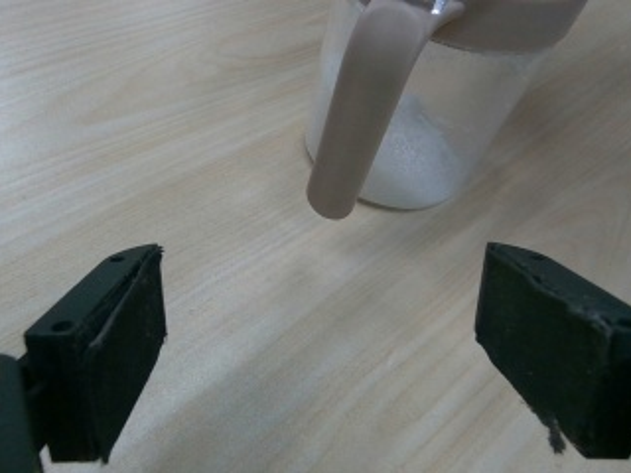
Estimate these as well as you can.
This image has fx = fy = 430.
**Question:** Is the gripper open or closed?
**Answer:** It is open.

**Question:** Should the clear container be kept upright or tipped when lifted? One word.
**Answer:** Upright

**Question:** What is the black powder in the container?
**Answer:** The contents of the container look white, not black.

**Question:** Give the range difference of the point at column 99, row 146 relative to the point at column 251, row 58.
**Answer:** -60mm

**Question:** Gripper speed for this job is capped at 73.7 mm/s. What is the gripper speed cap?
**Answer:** The gripper speed is capped at 73.7 mm/s.

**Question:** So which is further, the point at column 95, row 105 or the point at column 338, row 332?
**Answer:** the point at column 95, row 105

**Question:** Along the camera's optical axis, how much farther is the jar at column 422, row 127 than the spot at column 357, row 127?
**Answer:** 35mm

